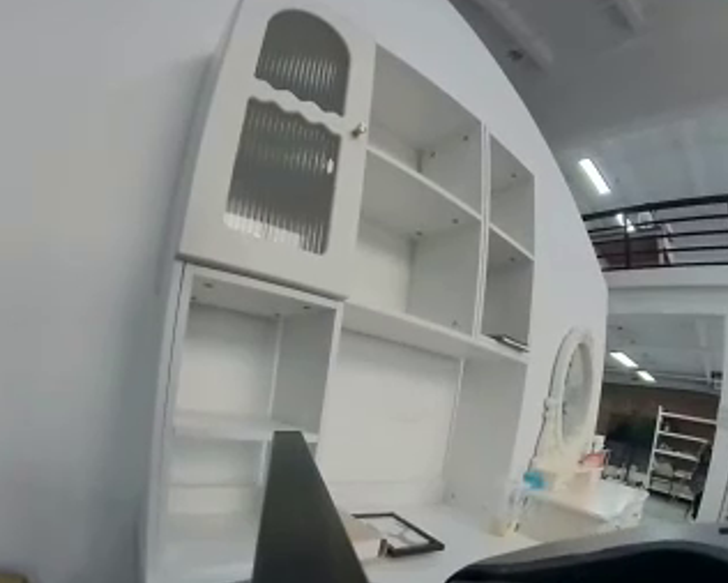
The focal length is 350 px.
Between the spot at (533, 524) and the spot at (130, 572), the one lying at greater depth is the spot at (533, 524).
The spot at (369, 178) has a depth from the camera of 0.832 metres.
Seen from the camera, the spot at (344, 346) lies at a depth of 0.927 metres.
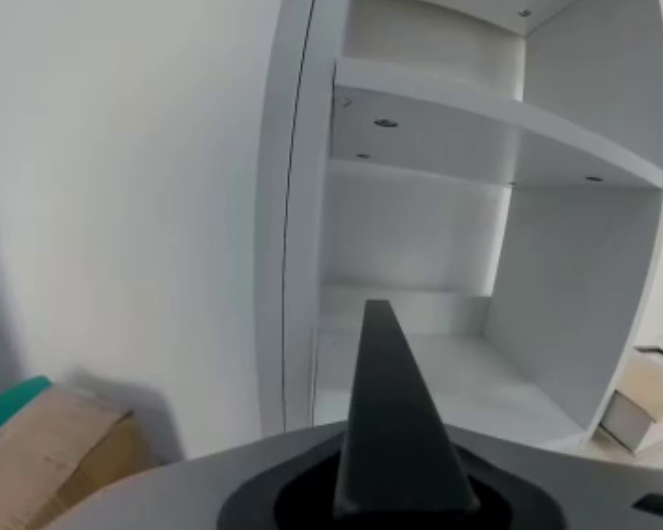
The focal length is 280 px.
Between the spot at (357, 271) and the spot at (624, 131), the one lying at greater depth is the spot at (357, 271).
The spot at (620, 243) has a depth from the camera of 0.169 metres.
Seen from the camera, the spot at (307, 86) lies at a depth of 0.121 metres.
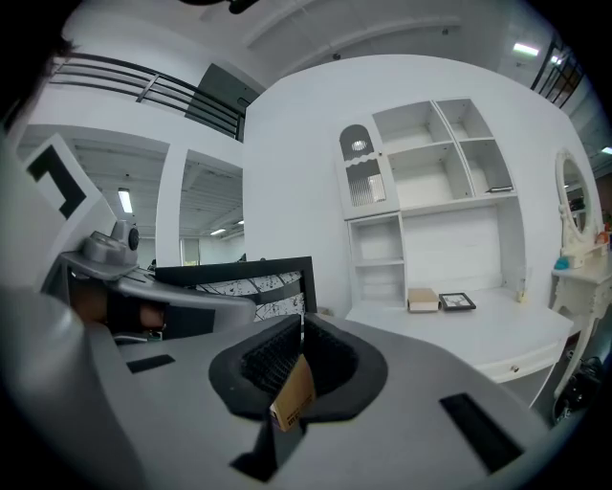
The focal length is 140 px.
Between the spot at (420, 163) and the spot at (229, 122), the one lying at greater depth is the spot at (229, 122).
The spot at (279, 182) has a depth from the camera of 1.411 metres.
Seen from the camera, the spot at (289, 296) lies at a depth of 0.161 metres.
